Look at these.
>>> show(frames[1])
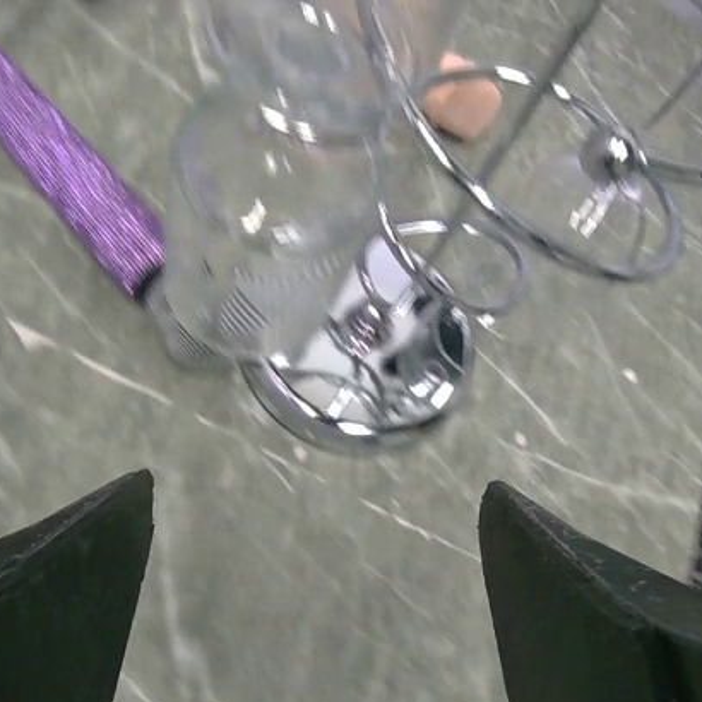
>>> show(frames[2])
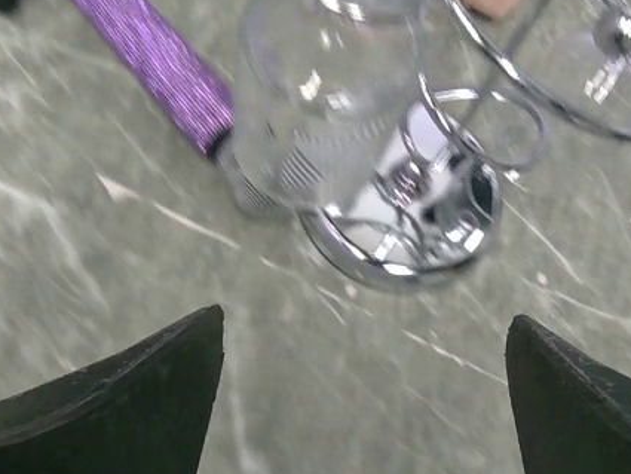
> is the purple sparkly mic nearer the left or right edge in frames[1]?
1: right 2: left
2: left
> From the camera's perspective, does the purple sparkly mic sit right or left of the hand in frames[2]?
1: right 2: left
2: left
